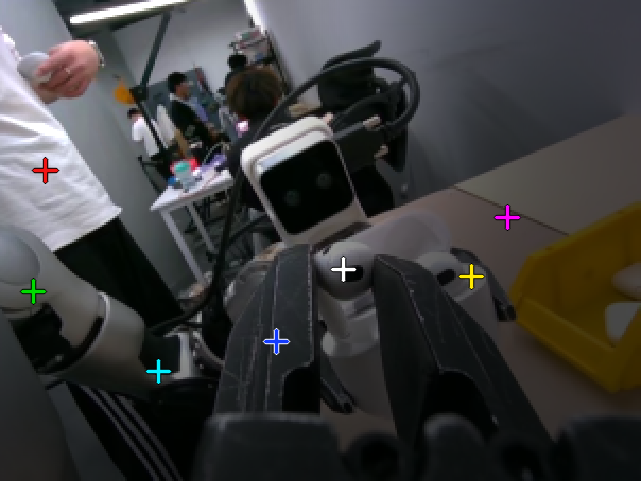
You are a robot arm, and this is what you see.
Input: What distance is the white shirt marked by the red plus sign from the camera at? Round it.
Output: 0.83 metres
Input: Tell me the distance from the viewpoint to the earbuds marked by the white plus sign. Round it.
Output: 0.09 metres
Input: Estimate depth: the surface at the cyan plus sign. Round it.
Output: 0.33 metres
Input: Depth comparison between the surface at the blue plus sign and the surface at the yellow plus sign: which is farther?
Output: The surface at the yellow plus sign
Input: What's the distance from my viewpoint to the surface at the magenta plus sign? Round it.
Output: 0.58 metres
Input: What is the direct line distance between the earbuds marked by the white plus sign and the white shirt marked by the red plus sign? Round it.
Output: 0.95 metres
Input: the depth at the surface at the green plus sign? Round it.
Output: 0.26 metres
